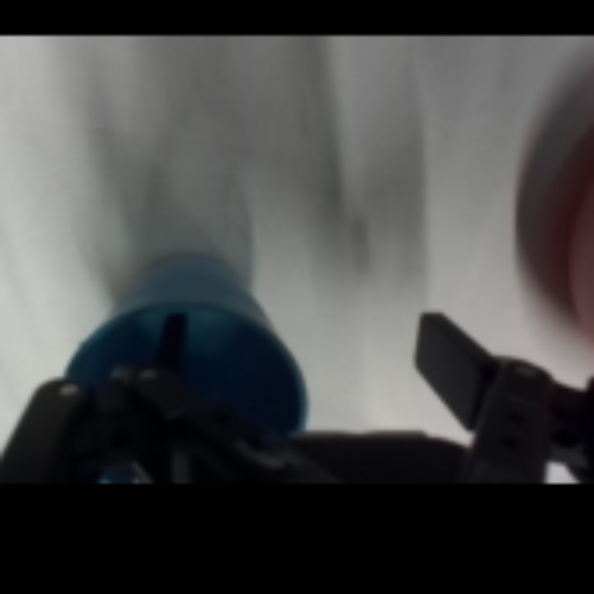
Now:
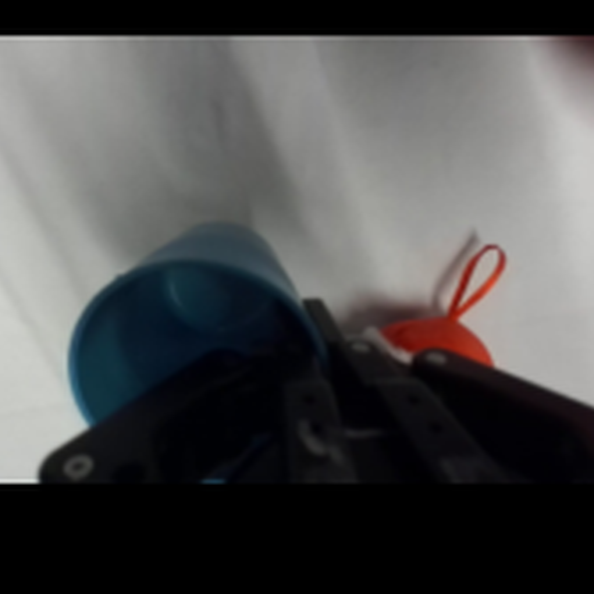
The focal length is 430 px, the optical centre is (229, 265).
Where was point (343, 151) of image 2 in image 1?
[318, 354]
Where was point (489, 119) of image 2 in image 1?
hidden
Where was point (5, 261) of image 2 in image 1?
out of view
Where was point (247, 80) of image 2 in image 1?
[237, 275]
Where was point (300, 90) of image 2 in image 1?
[288, 295]
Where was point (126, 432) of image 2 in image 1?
on the gripper
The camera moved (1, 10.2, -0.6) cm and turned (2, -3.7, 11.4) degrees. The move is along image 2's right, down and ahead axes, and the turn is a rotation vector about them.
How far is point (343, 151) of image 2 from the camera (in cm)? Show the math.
In image 1: (318, 354)
Lens distortion: small
Without the rotation = (318, 354) rotated by (-2, 3.7, -11.4) degrees = (366, 349)
Parallax in y = 349 − 151 = 198 px
Pixels from centre = 349 − 265 = 84 px
Depth = (focal length × move down − pixels from centre × move ahead) / parallax = (430 × 10.2 − 84 × (-0.6)) / 198 = (4386 − (-50.4)) / 198 = 4436.4 / 198 = 22.4 cm
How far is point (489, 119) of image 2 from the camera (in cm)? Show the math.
In image 1: hidden, so can't triangulate
Depth by eye ≈ 22.1 cm
